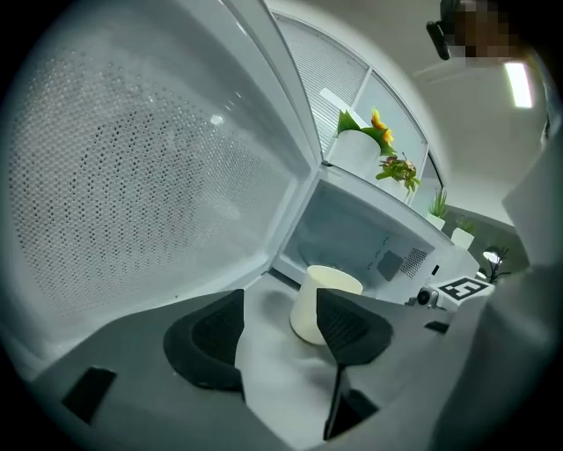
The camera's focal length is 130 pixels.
Along the viewing direction, how far away is point (367, 228), in mm? Digits only.
423
Along the viewing direction, how far away is point (281, 252), in mm? Digits only.
264
Along the viewing direction, how far away is point (251, 121), in mm? Digits only.
70
